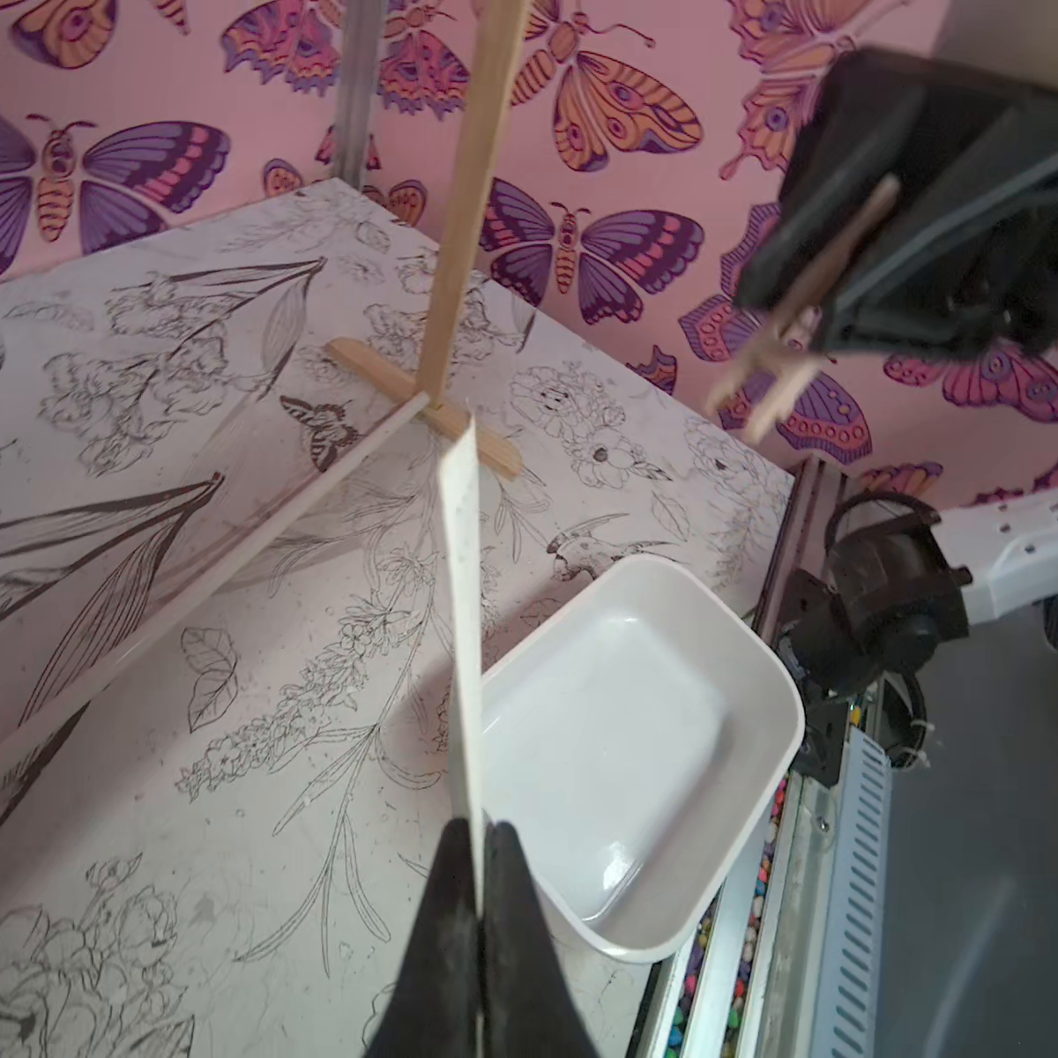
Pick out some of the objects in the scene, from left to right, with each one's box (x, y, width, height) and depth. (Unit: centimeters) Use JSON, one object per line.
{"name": "wooden stand", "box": [328, 0, 201, 478], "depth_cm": 35.4}
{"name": "white plastic tray", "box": [481, 555, 323, 408], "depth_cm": 43.2}

